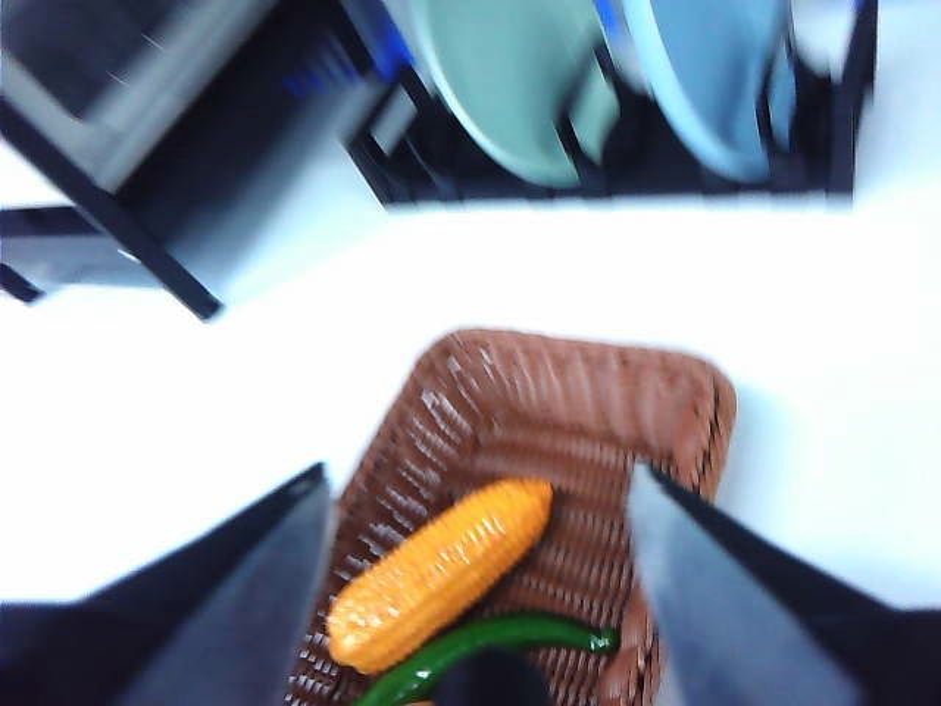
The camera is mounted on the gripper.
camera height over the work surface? 35.8 cm.
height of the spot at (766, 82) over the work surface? 7.7 cm.
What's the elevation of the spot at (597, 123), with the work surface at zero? 3.3 cm.
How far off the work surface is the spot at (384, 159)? 5.1 cm.
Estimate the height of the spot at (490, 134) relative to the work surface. 10.1 cm.
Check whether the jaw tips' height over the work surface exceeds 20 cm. Yes.
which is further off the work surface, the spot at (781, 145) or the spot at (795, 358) The spot at (781, 145).
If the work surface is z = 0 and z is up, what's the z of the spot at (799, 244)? 0.0 cm.
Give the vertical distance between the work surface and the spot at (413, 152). 4.1 cm.
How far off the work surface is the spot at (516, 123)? 8.6 cm.
